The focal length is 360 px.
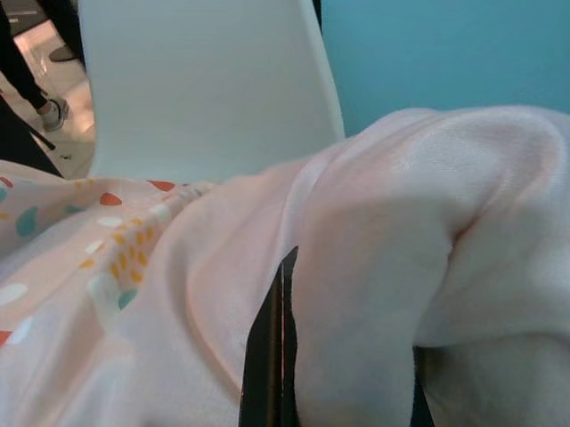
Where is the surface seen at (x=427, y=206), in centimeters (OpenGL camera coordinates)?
(2.4, 0.0, -6.0)

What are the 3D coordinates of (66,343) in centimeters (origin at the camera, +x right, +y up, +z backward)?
(-7.2, -4.4, -11.8)

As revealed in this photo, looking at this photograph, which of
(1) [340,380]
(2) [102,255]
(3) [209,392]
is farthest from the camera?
(2) [102,255]

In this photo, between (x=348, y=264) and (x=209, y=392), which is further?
(x=209, y=392)

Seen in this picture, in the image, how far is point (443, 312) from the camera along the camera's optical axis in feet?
0.229

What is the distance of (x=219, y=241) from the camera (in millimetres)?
139

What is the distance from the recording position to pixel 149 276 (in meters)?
0.129

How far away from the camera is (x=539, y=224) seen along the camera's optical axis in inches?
2.43

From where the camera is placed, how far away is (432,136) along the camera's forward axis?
0.211 feet

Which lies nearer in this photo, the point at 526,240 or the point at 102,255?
the point at 526,240

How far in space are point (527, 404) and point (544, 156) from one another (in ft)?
0.163

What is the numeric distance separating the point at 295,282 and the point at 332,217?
0.050 ft

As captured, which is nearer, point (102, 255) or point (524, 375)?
point (524, 375)

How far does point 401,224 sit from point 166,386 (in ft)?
0.255

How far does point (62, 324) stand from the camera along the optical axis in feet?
0.399

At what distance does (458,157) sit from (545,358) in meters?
0.042

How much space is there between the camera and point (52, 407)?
0.104 metres

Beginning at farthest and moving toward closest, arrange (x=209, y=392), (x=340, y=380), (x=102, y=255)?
(x=102, y=255)
(x=209, y=392)
(x=340, y=380)

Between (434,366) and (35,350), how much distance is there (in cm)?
12.0

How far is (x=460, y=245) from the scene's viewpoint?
0.217 feet

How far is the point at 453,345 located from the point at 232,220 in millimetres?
95

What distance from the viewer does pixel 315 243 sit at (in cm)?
6.6

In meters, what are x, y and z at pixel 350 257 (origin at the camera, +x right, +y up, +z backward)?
(0.011, -0.008, -0.060)
